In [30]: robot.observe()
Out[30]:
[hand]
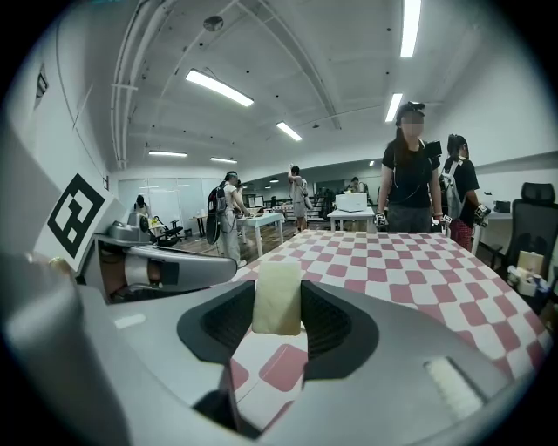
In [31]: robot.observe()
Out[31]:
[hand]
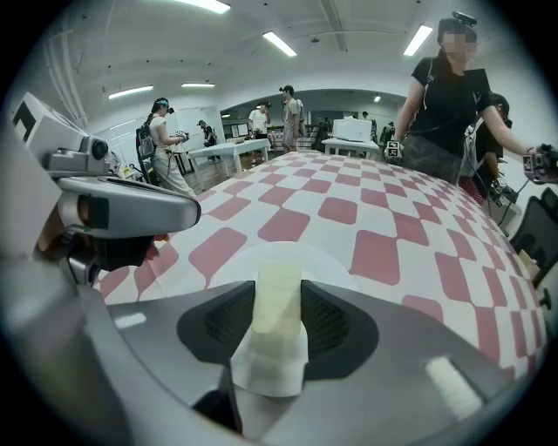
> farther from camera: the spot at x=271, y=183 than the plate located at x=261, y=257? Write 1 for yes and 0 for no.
1
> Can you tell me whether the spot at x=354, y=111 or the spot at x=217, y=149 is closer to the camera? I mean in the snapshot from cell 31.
The spot at x=217, y=149
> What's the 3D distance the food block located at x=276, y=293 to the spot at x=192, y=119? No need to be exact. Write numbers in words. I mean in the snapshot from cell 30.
Four hundred fifty-six centimetres
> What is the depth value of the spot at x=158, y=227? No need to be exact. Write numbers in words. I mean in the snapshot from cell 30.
Two hundred sixty-nine centimetres
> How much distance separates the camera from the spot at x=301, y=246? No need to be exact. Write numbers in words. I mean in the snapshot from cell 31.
Sixteen centimetres
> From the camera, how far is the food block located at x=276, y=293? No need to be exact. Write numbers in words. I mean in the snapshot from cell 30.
Ten centimetres
